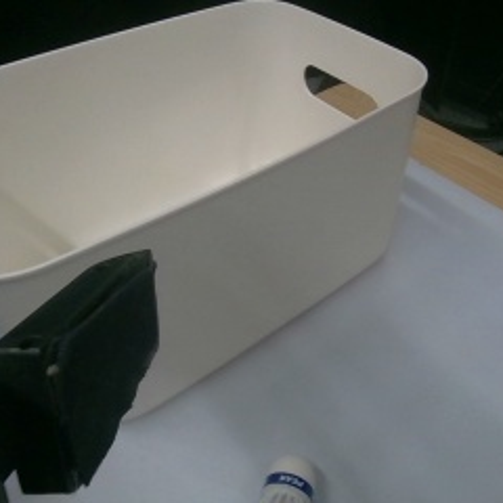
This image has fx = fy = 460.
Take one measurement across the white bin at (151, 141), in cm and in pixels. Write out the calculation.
Physical size ≈ 23.0 cm
Edge pixels: (134, 30), (230, 360)
Apparent size = √((230 − 134)² + (360 − 30)²) = 344 px
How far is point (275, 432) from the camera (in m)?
0.267
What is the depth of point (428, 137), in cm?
50.6
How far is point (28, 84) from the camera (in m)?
0.283
